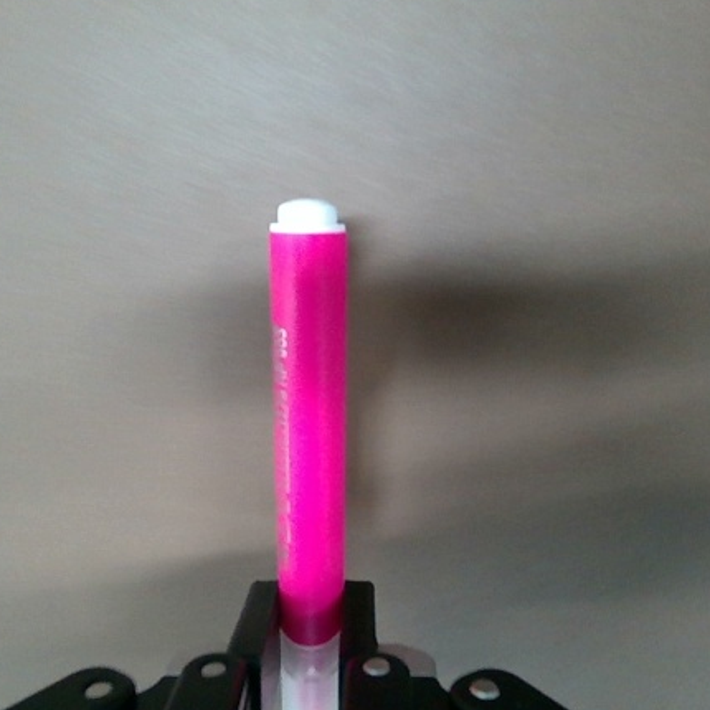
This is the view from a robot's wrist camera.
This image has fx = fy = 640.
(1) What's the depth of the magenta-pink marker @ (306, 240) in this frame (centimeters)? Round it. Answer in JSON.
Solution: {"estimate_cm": 12}
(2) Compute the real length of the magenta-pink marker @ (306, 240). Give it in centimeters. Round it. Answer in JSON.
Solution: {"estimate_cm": 10}
